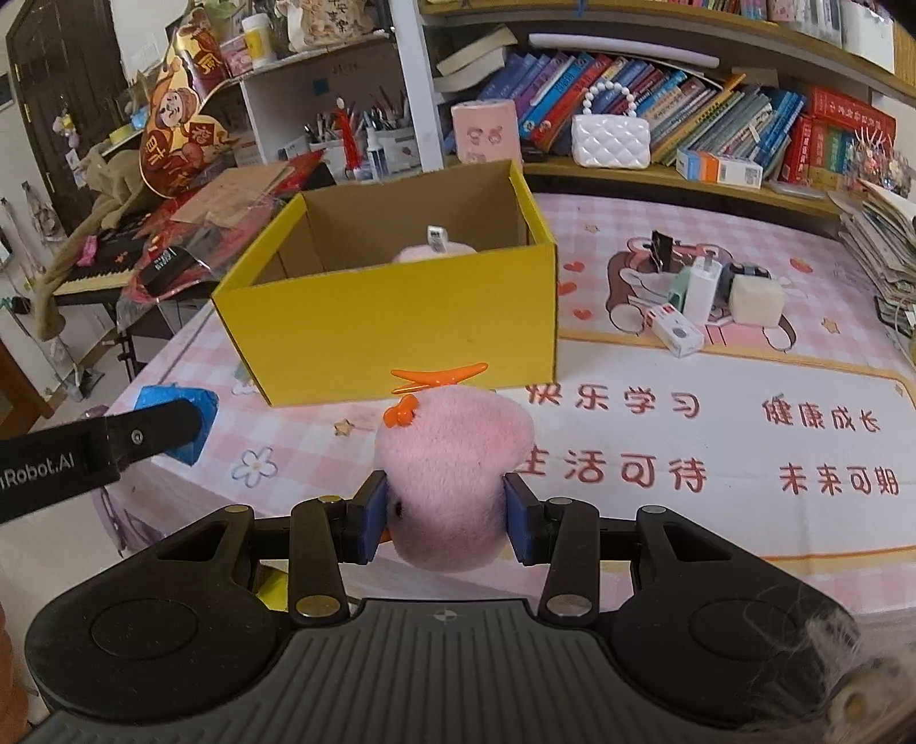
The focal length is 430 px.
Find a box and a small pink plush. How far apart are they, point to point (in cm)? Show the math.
Box: pixel (316, 308), depth ≈ 27.9 cm
Small pink plush: pixel (446, 445), depth ≈ 13.1 cm
Offset in the image plane ≈ 11.1 cm
Depth offset = 27.9 − 13.1 = 14.8 cm
Straight-line distance = √(offset in the image plane² + depth offset²) = √(11.1² + 14.8²) = 18.5 cm
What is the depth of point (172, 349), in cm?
45.4
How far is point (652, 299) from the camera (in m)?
0.39
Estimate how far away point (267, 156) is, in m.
0.81
